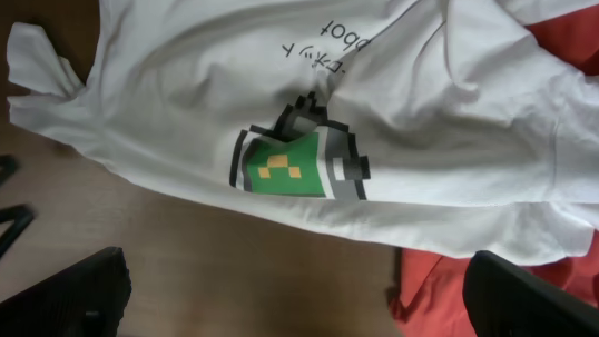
Prompt: Tool tip moves 300 mm along its heading. Still short of the white cloth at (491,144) afterwards?
Response: no

